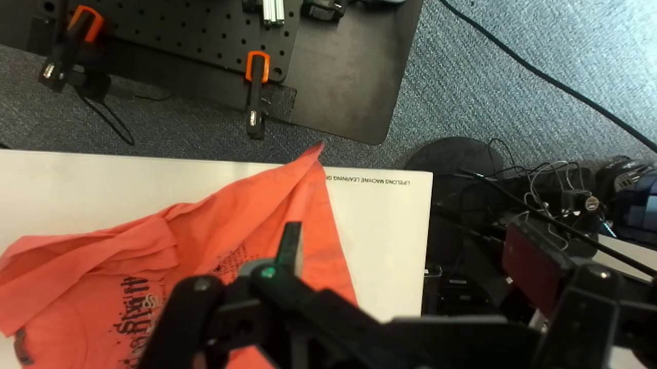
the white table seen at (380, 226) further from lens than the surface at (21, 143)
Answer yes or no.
no

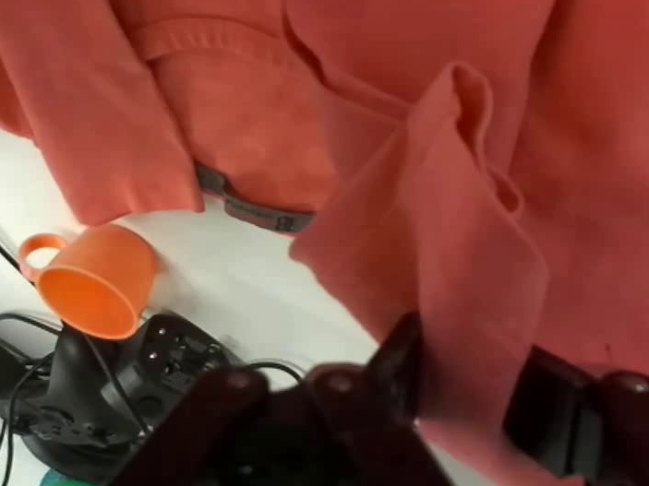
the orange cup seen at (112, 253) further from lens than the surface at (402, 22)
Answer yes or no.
yes

